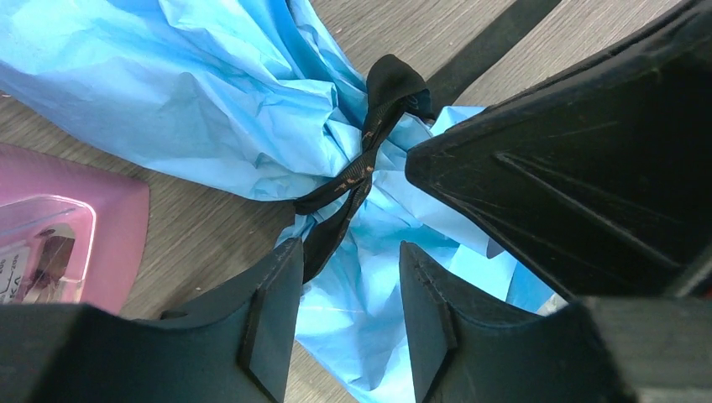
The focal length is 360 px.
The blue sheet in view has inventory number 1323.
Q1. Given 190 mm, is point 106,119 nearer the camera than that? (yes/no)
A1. yes

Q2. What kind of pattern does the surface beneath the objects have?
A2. Wood grain

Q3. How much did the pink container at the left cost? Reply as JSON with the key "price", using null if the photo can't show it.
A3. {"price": null}

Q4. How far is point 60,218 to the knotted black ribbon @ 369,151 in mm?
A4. 121

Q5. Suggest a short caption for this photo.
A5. Gripper above a strap tied around blue material

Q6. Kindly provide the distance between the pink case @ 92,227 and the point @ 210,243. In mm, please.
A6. 81

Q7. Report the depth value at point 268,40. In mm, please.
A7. 142

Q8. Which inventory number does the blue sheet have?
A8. 1323

